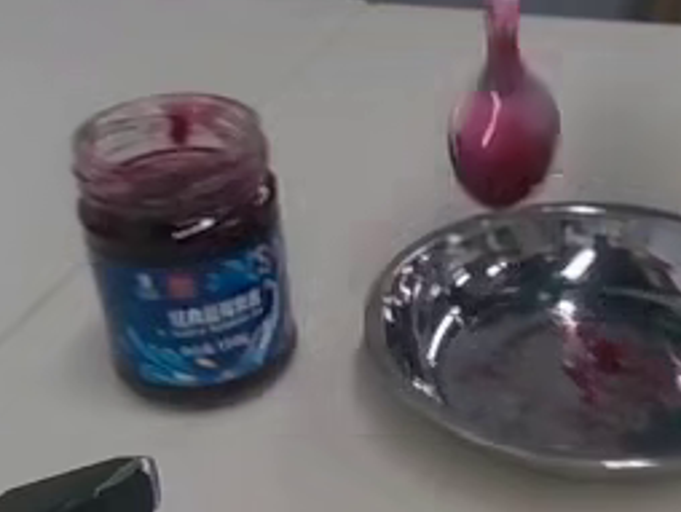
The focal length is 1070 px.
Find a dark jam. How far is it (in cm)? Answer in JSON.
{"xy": [175, 178], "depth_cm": 28.0}
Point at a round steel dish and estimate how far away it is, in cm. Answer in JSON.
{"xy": [585, 339], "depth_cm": 34.6}
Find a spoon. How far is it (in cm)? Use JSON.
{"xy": [502, 138], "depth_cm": 28.1}
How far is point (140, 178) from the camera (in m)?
0.279
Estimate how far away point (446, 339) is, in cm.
34.0
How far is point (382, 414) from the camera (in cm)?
31.8
